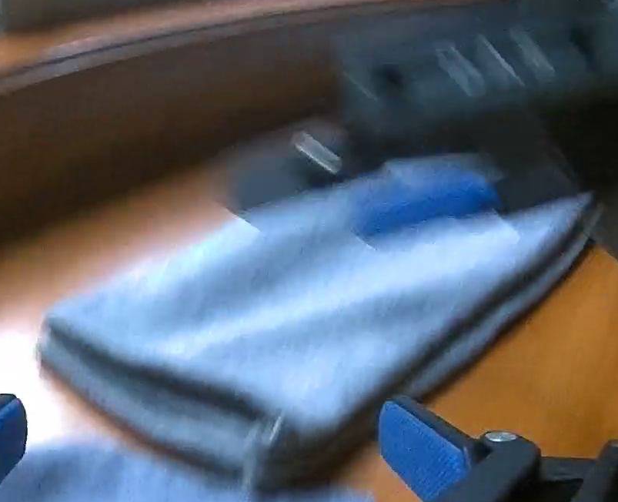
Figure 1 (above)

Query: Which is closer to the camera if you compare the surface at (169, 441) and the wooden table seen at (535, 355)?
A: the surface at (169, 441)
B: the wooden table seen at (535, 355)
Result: A
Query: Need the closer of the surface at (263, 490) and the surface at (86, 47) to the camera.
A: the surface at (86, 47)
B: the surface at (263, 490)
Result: B
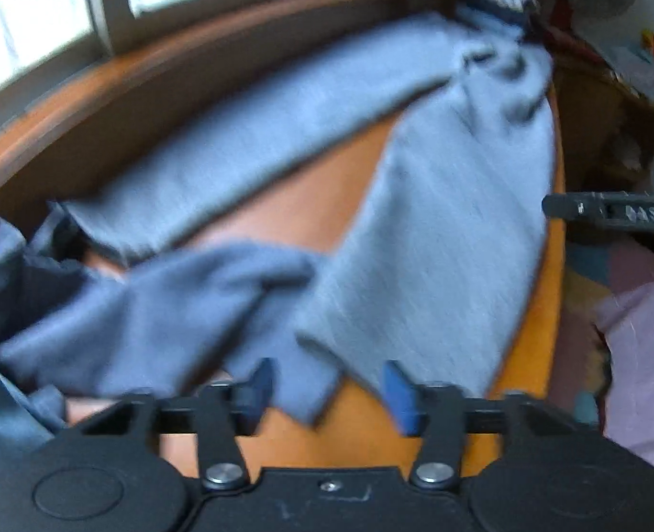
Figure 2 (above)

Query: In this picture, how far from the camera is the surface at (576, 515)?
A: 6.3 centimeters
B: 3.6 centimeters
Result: B
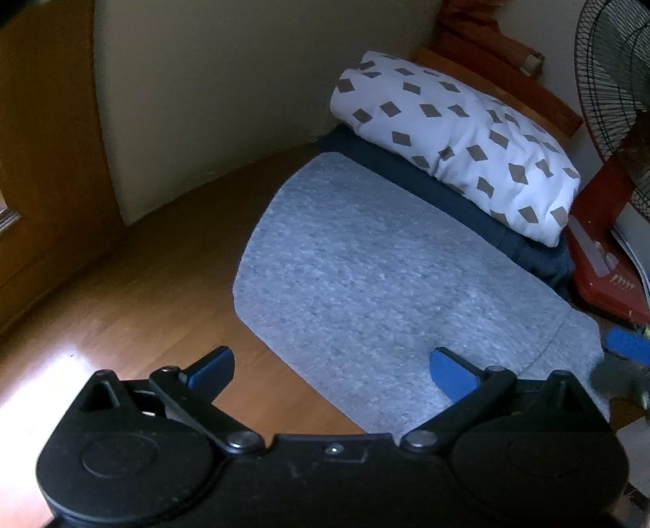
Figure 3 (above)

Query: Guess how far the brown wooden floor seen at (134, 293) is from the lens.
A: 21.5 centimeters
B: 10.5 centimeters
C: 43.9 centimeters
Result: A
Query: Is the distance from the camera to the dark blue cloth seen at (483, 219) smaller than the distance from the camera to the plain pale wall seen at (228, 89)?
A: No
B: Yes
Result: B
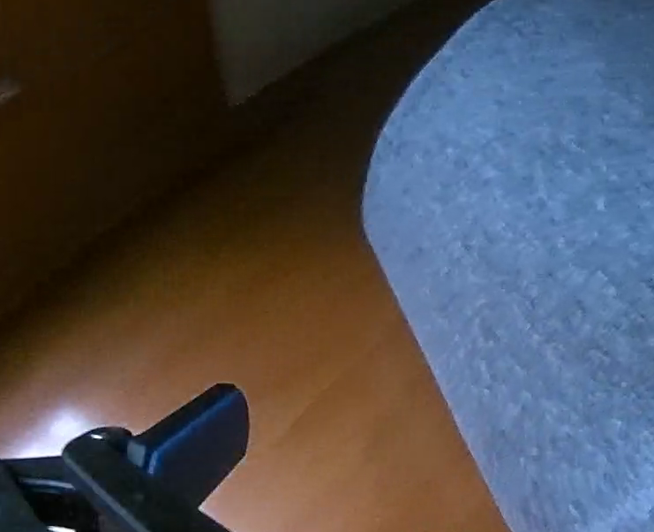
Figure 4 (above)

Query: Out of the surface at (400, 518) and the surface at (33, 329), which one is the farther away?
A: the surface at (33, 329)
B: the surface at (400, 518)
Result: A
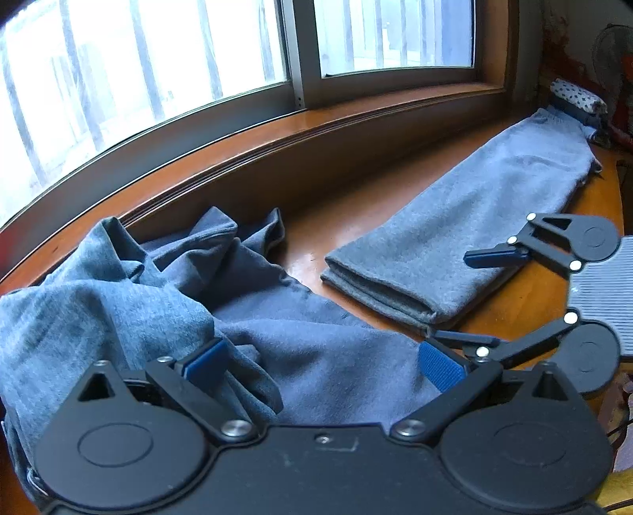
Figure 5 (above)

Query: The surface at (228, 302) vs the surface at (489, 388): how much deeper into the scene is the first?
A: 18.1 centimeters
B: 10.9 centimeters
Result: A
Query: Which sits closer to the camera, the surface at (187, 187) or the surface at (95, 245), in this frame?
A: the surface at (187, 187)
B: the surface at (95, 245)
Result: B
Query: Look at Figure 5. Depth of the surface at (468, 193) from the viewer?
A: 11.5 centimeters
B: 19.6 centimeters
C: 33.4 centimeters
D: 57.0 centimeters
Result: C
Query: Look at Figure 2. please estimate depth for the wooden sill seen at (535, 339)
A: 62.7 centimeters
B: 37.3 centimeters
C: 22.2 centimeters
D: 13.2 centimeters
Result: C
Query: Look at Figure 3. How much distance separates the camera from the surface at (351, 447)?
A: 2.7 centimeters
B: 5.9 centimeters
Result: B
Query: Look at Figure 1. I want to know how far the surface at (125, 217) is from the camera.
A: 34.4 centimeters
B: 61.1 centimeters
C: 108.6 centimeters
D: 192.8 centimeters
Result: A
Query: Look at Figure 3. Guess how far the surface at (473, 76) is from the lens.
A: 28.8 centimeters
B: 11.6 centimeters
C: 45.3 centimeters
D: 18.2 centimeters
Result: C
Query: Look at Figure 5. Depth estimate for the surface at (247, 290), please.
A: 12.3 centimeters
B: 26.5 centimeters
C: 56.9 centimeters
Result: B
